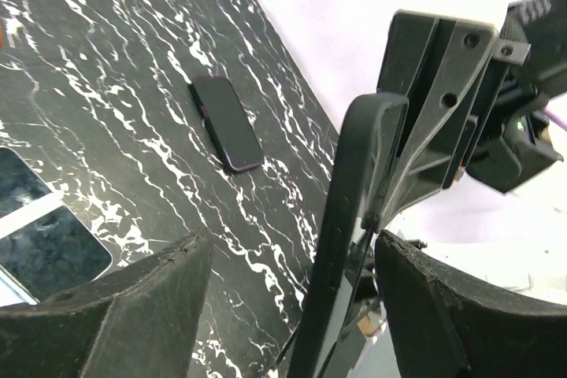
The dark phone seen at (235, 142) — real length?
About 15.3 cm, I think.
